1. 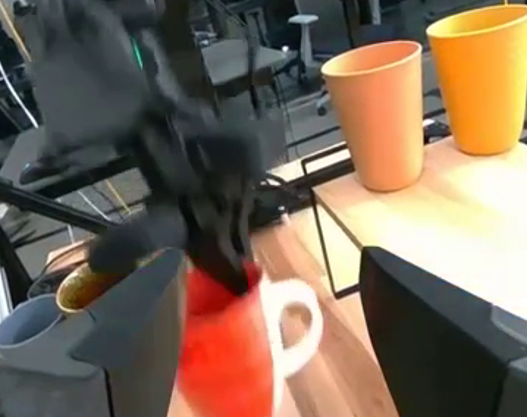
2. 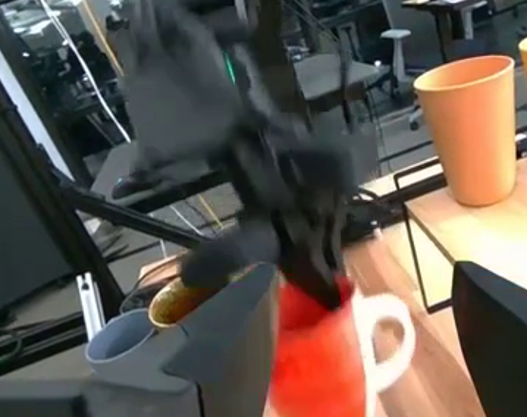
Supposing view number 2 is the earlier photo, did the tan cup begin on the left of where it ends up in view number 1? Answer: no
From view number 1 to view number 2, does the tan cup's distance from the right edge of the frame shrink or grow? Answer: shrink
